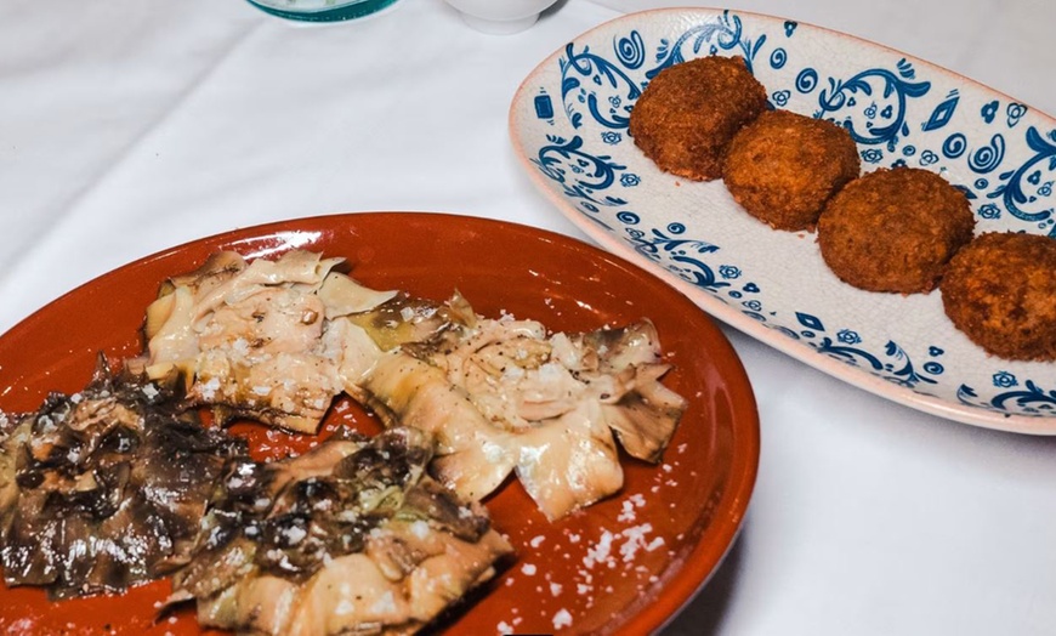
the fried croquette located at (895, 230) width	55 millimetres
